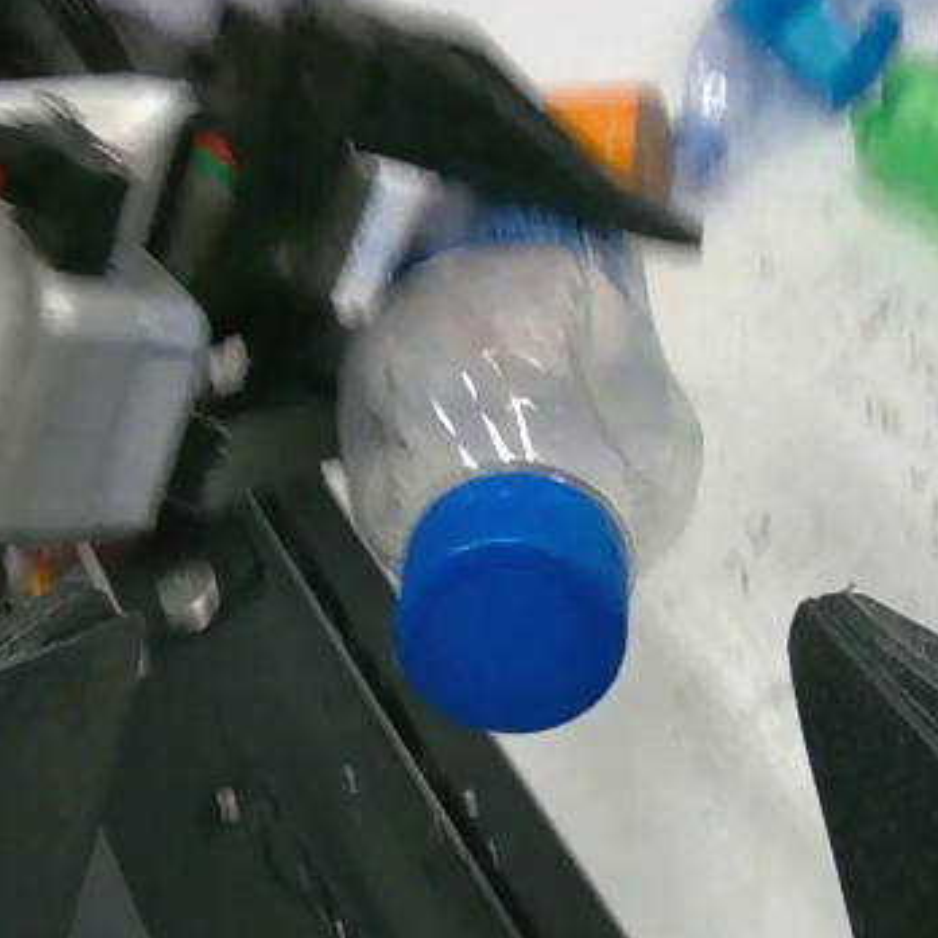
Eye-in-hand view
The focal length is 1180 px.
Can you work out the 3D position of the crushed blue-labelled bottle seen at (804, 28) relative to the camera? Please use x right, y up, z backward and give the numbers in cm.
=> (16.9, 22.8, -61.0)
